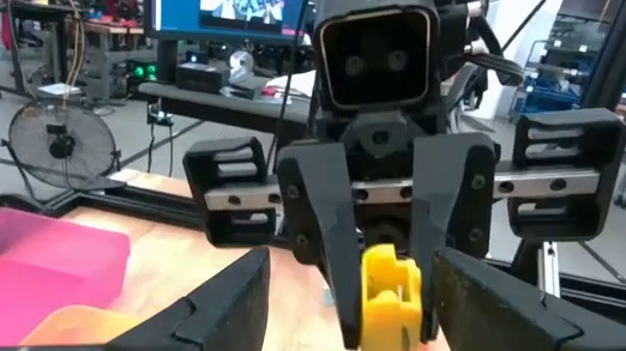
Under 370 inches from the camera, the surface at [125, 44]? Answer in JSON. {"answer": true}
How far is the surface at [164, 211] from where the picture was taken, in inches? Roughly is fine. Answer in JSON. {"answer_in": 25}
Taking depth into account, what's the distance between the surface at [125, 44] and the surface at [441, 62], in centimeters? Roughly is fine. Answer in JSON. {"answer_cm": 512}
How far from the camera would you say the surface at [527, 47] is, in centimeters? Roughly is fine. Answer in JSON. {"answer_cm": 471}
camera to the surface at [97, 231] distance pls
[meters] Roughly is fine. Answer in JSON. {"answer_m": 0.46}
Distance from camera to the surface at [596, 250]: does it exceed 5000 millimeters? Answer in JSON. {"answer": false}
